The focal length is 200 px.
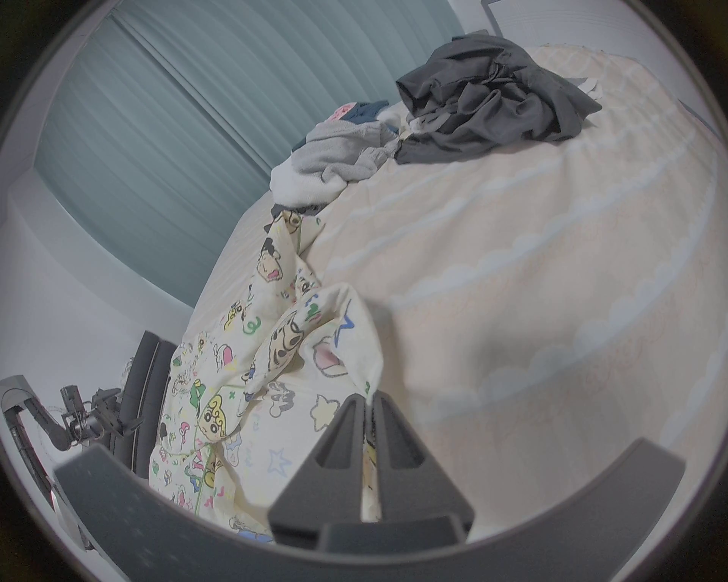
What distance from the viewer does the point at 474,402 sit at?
86mm

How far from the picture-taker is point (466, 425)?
0.266ft

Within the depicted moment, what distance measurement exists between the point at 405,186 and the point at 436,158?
0.062 m

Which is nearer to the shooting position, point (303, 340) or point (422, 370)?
point (422, 370)

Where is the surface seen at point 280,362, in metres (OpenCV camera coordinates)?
(-0.062, 0.053, 0.134)

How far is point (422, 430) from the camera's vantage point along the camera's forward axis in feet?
0.296

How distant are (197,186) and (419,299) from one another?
1.706 m

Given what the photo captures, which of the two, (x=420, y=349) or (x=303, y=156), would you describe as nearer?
(x=420, y=349)

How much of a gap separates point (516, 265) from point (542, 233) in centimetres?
3.5

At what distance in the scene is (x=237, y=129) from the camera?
86.5cm

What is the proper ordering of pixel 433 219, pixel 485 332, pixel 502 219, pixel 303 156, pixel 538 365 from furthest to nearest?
pixel 303 156 > pixel 433 219 > pixel 502 219 > pixel 485 332 > pixel 538 365

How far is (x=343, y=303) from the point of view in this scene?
4.87 inches

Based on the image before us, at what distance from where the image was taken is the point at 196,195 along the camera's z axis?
1.083m

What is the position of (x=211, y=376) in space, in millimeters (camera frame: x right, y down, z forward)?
(-173, 97, 178)

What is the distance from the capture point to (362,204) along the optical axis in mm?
260

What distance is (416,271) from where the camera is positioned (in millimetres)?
152

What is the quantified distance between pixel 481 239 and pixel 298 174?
297 millimetres

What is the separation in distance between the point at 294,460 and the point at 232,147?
1563 millimetres

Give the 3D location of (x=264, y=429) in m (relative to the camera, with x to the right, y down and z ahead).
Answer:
(-0.080, 0.110, 0.127)

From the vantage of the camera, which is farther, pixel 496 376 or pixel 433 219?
pixel 433 219

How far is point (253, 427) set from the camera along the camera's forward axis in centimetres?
13.2

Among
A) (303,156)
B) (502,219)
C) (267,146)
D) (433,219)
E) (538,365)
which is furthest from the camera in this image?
(267,146)

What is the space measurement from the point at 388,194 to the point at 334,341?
209 millimetres
